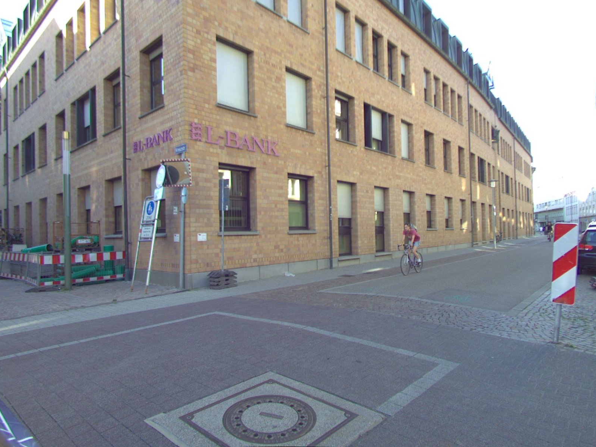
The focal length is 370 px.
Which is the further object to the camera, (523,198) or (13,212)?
(523,198)

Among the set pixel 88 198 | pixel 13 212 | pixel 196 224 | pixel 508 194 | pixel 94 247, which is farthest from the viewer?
pixel 508 194

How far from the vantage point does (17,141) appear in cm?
2305

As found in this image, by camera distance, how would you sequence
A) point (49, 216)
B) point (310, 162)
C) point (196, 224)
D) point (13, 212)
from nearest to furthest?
point (196, 224), point (310, 162), point (49, 216), point (13, 212)

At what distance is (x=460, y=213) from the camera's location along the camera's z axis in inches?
1055

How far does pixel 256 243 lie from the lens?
11.9 meters

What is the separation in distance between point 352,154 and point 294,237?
5211 millimetres

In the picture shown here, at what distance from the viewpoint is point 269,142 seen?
12466 mm

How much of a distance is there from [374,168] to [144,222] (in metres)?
11.3

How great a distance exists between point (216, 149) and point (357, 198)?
7.67 meters

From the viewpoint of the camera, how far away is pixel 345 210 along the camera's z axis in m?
16.2

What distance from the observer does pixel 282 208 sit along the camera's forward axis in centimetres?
1285

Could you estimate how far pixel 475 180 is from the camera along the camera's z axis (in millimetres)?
29876

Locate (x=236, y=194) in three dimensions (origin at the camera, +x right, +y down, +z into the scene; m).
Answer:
(-2.00, -0.91, 12.07)

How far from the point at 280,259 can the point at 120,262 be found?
539 cm

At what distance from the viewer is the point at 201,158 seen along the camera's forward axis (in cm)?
1042

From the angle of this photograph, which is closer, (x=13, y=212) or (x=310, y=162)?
(x=310, y=162)

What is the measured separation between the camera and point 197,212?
406 inches

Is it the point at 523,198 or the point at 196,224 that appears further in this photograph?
the point at 523,198

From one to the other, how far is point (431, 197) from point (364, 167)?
27.5ft

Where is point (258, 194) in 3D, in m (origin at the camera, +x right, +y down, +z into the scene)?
(-1.27, -0.91, 12.05)

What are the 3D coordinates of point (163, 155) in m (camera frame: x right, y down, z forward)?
(-3.66, -1.81, 10.07)

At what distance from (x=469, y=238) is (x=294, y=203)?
19195 millimetres
